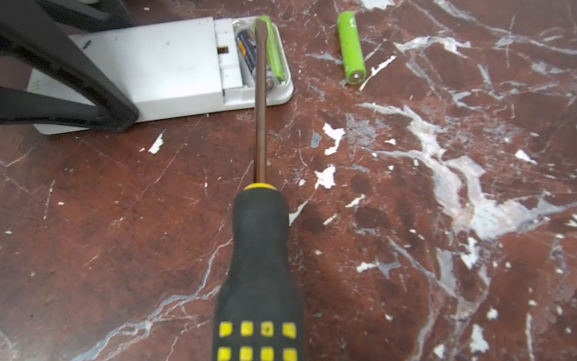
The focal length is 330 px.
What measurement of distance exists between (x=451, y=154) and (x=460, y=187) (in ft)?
0.054

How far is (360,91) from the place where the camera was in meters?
0.185

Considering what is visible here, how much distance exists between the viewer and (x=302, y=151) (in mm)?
165

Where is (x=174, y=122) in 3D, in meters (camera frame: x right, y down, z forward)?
(-0.059, -0.028, 0.167)

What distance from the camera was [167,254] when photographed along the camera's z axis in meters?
0.136

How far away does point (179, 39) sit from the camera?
168 mm

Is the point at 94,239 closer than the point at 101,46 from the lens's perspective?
Yes

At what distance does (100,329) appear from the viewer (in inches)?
4.76

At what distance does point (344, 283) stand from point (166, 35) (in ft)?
0.463

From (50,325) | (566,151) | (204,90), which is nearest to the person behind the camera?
(50,325)

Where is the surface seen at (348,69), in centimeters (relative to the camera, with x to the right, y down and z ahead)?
(3.0, -5.4, 18.1)

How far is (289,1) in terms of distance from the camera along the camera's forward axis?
0.215 m

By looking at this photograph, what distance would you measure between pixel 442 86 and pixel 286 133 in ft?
0.292

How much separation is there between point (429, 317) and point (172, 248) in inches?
4.16

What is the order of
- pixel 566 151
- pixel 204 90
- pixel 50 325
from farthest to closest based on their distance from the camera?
pixel 566 151, pixel 204 90, pixel 50 325

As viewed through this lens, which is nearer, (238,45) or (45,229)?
(45,229)

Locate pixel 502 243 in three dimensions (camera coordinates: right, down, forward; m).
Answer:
(0.089, 0.025, 0.152)

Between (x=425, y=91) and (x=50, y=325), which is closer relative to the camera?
(x=50, y=325)

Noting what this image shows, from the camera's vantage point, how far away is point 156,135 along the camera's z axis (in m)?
0.163

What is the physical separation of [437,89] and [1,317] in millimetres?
224

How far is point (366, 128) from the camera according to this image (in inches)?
6.86

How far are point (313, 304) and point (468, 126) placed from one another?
116mm

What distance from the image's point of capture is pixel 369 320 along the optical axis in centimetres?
13.2
